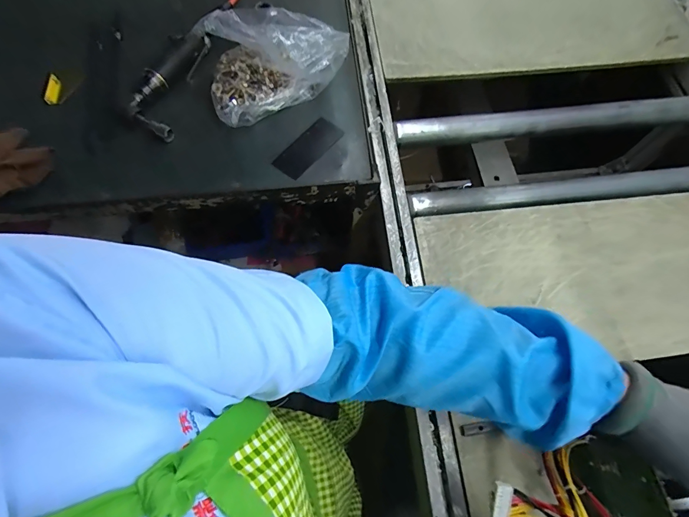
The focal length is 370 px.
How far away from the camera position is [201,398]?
0.20m

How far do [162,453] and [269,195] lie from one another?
0.43m

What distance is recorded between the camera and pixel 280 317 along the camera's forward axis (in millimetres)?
236

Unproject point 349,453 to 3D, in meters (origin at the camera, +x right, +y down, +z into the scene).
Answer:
(0.011, 0.412, 0.771)

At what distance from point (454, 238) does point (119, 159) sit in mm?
521

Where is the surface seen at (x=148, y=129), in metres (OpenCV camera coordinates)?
(-0.308, -0.204, 0.576)

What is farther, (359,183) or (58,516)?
(359,183)

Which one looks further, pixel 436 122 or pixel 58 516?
pixel 436 122

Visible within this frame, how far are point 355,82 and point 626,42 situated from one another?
1.729 feet

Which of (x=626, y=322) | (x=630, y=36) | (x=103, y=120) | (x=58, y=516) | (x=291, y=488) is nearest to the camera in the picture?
(x=58, y=516)

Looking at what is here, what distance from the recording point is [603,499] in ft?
1.26

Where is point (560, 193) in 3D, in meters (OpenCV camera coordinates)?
(0.347, -0.104, 0.587)

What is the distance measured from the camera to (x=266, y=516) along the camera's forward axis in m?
0.20

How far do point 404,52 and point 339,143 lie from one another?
24.7 cm

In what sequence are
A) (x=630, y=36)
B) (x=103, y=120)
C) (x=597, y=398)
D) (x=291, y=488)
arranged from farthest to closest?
(x=630, y=36) → (x=103, y=120) → (x=597, y=398) → (x=291, y=488)

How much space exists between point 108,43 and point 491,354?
803 millimetres

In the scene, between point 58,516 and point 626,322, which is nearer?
point 58,516

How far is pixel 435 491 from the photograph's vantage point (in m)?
0.42

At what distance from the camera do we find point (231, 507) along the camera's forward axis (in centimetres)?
18.4

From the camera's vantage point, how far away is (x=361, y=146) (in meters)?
0.59

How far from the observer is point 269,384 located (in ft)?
0.79

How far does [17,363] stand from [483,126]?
0.67 metres

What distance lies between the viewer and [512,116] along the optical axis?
0.64 meters
